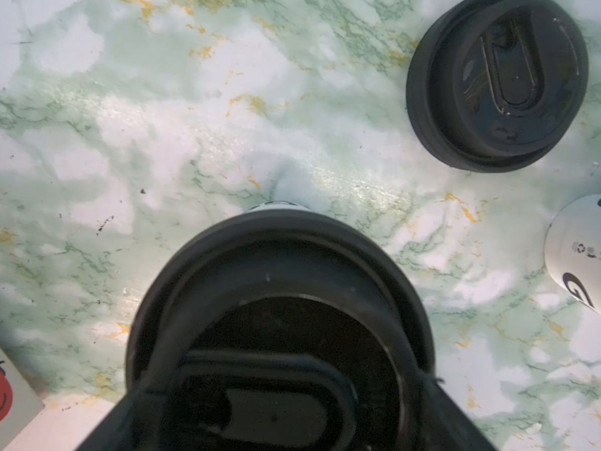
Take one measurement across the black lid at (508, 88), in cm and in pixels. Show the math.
Physical size: about 8.3 cm
Opposite edges: (425, 35), (568, 126)
Size in pixels = sqrt((568 - 425)^2 + (126 - 35)^2) = 169 px
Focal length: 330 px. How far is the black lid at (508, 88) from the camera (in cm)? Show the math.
Depth = focal length * physical size / size in pixels = 330 * 8.3 / 169 = 16.2 cm
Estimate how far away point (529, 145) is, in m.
0.171
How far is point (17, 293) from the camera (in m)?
0.204
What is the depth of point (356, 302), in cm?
7.7
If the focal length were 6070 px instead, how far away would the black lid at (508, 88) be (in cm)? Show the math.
Depth = focal length * physical size / size in pixels = 6070 * 8.3 / 169 = 298.1 cm
